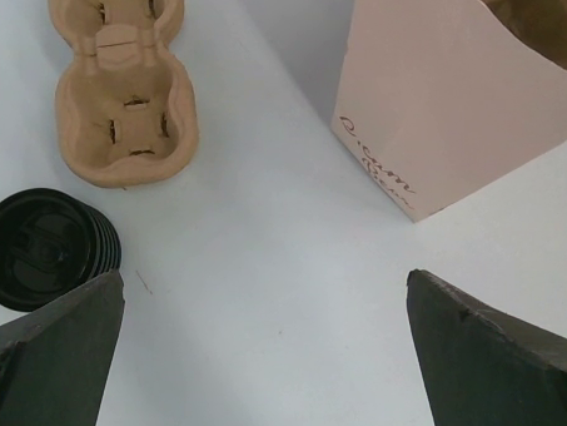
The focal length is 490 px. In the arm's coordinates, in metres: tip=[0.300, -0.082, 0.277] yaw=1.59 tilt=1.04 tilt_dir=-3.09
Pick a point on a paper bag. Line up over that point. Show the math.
Paper bag: at (448, 104)
Where the gripper would land: (286, 293)
Offset right in the image ~ 0.082 m
Offset up in the image ~ 0.083 m
Image right, in the arm's axes = (cos(yaw), sin(yaw)) = (cos(1.59), sin(1.59)) = (-0.019, 1.000)
Image up, in the arm's axes = (-sin(yaw), cos(yaw)) = (-1.000, -0.019)
Move = offset right * image right + offset up * image up = 0.082 * (-0.019, 1.000) + 0.083 * (-1.000, -0.019) = (-0.085, 0.080) m
New position = tip + move = (0.300, -0.082) + (-0.085, 0.080) = (0.215, -0.002) m
Distance to move = sqrt((-0.085)**2 + 0.080**2) = 0.117 m
Already lined up (within 0.02 m)? 0.117 >= 0.02, so no
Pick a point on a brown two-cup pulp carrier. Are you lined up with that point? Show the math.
Brown two-cup pulp carrier: at (127, 114)
Where the gripper would land: (286, 293)
Offset right in the image ~ -0.133 m
Offset up in the image ~ 0.151 m
Image right, in the arm's axes = (cos(yaw), sin(yaw)) = (cos(1.59), sin(1.59)) = (-0.019, 1.000)
Image up, in the arm's axes = (-sin(yaw), cos(yaw)) = (-1.000, -0.019)
Move = offset right * image right + offset up * image up = -0.133 * (-0.019, 1.000) + 0.151 * (-1.000, -0.019) = (-0.148, -0.136) m
New position = tip + move = (0.300, -0.082) + (-0.148, -0.136) = (0.152, -0.218) m
Distance to move = sqrt((-0.148)**2 + (-0.136)**2) = 0.201 m
Lined up (within 0.02 m)? 0.201 >= 0.02, so no
